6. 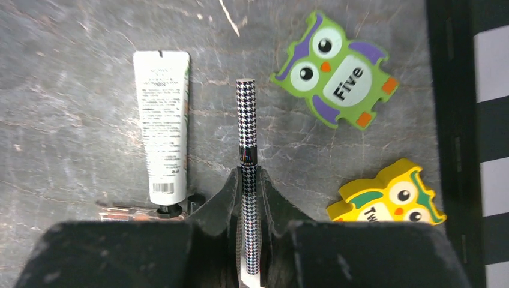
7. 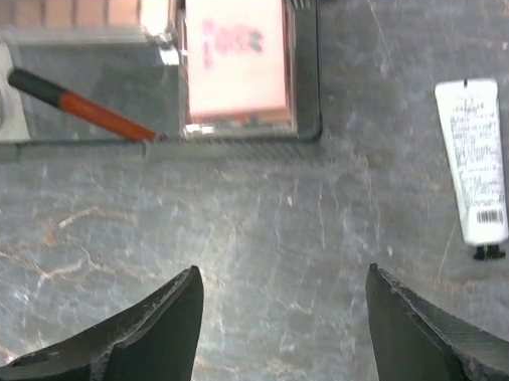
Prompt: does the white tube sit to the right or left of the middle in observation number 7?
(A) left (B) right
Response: (B)

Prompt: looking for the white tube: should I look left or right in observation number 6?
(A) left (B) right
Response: (A)

